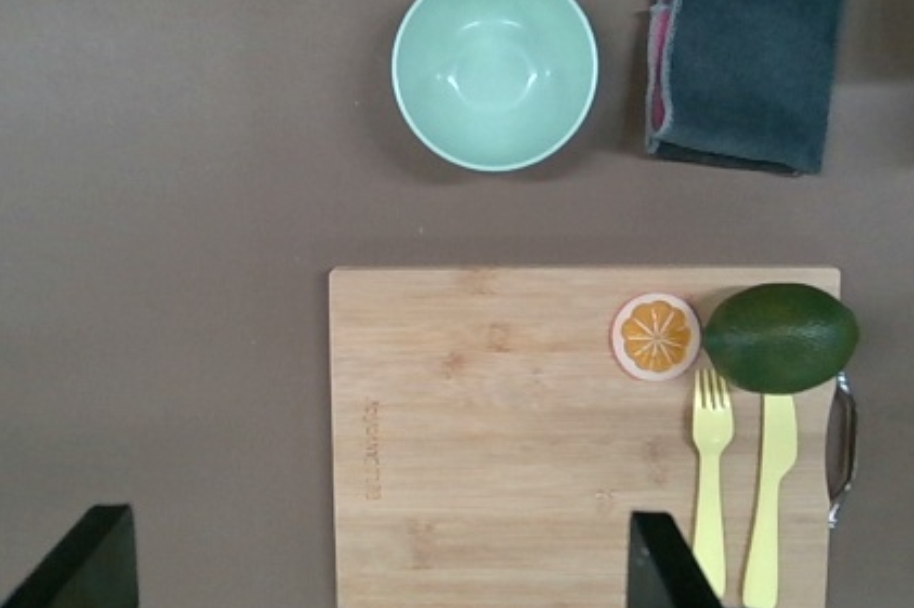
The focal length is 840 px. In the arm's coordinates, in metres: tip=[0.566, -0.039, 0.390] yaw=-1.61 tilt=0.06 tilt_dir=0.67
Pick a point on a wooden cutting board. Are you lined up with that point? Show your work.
Wooden cutting board: pixel (499, 448)
Going straight down, the gripper lands at: (444, 276)
Error right in the image: about 0.035 m
Error up in the image: about -0.115 m
Image right, in the arm's axes = (cos(yaw), sin(yaw)) = (cos(-1.61), sin(-1.61)) = (-0.039, -0.999)
Image up, in the arm's axes = (-sin(yaw), cos(yaw)) = (0.999, -0.039)
Move = error right * image right + error up * image up = 0.035 * (-0.039, -0.999) + (-0.115) * (0.999, -0.039) = (-0.116, -0.030) m
Goal = tip + move = (0.566, -0.039) + (-0.116, -0.030) = (0.450, -0.069) m
Length of the move = sqrt((-0.116)^2 + (-0.030)^2) = 0.120 m
Lined up (within 0.02 m)? 0.120 >= 0.02, so no
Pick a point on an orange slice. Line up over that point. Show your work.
Orange slice: pixel (659, 325)
Going straight down, the gripper lands at: (444, 276)
Error right in the image: about 0.136 m
Error up in the image: about -0.032 m
Image right, in the arm's axes = (cos(yaw), sin(yaw)) = (cos(-1.61), sin(-1.61)) = (-0.039, -0.999)
Image up, in the arm's axes = (-sin(yaw), cos(yaw)) = (0.999, -0.039)
Move = error right * image right + error up * image up = 0.136 * (-0.039, -0.999) + (-0.032) * (0.999, -0.039) = (-0.037, -0.135) m
Goal = tip + move = (0.566, -0.039) + (-0.037, -0.135) = (0.529, -0.174) m
Length of the move = sqrt((-0.037)^2 + (-0.135)^2) = 0.140 m
Lined up before moving (within 0.02 m)? 0.140 >= 0.02, so no
